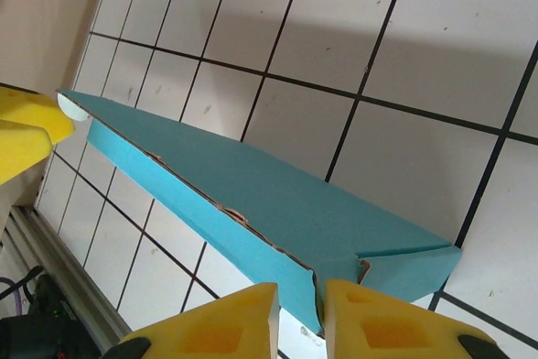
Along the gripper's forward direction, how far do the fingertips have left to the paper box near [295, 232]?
2.9 centimetres

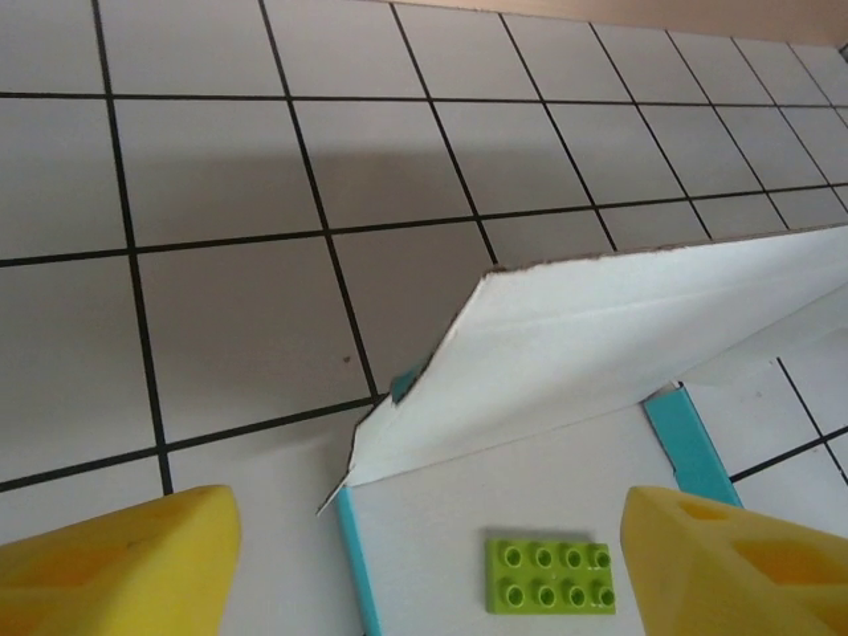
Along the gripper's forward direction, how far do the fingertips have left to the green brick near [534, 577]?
9.8 centimetres

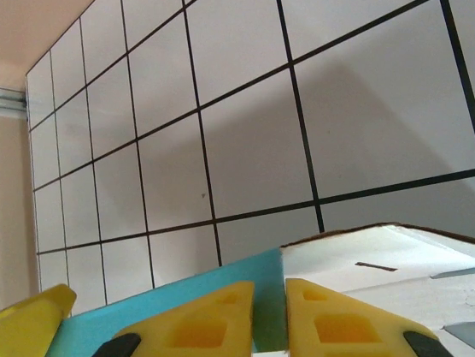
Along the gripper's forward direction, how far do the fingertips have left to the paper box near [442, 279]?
6.9 centimetres

